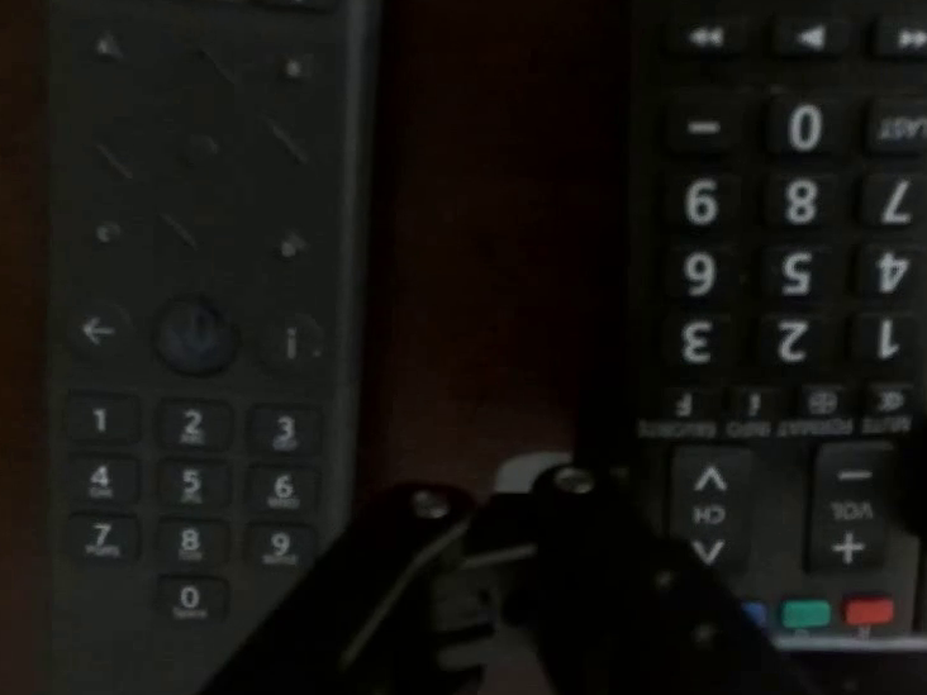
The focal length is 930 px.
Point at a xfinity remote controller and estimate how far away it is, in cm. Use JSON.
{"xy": [205, 241], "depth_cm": 13.4}
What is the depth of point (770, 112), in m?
0.133
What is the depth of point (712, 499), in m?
0.146
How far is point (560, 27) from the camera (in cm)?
15.1
